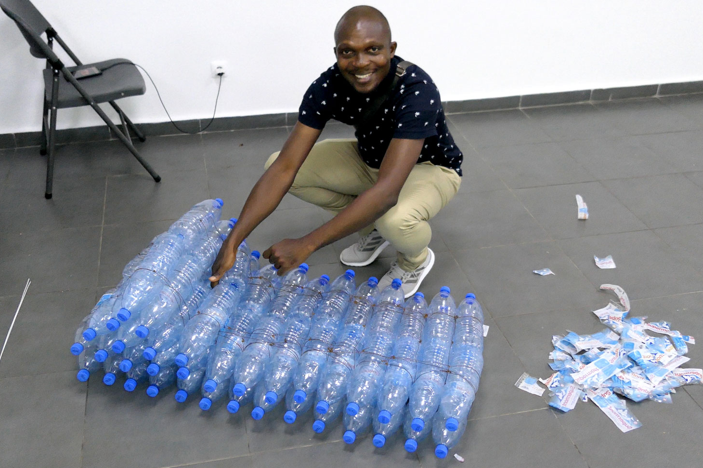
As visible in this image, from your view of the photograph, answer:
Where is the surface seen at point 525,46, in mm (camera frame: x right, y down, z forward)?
(1136, -1226, 4085)

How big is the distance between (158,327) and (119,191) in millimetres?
1467

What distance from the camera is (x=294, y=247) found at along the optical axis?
2029 millimetres

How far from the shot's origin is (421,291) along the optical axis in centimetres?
264

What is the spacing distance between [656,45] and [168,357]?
3876mm

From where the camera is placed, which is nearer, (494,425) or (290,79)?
(494,425)

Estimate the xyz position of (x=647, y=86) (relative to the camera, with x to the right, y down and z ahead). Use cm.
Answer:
(208, -104, 440)

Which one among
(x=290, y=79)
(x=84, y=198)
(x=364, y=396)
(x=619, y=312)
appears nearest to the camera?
(x=364, y=396)

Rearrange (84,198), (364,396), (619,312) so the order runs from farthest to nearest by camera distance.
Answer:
(84,198) → (619,312) → (364,396)

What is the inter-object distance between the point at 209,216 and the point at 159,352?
697mm

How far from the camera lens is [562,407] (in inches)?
82.2

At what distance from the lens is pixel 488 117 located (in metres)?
4.19

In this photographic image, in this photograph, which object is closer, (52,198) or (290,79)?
(52,198)

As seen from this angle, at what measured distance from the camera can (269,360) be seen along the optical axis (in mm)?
2094

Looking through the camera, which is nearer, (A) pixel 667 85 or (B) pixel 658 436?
(B) pixel 658 436

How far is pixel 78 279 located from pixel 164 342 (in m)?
0.81

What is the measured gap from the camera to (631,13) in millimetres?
4114

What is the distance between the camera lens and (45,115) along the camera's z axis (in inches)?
136

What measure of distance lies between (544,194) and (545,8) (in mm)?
1402

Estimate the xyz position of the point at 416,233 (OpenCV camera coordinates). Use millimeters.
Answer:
(253, -2, 2444)

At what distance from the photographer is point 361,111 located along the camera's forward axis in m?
2.26

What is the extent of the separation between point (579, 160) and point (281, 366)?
2408mm

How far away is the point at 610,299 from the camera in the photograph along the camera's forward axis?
2.58 metres
